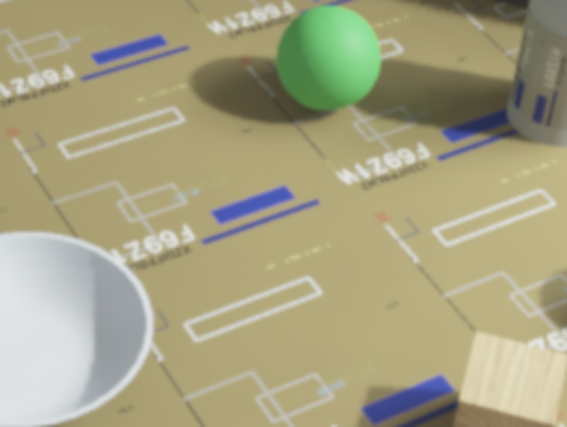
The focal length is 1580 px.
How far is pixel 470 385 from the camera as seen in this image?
0.803 m

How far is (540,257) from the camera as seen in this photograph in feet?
3.093

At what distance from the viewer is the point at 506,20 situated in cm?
111.2

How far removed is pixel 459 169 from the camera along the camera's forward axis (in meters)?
0.994

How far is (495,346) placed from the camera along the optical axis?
82.3 cm

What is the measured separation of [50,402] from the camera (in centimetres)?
83.1
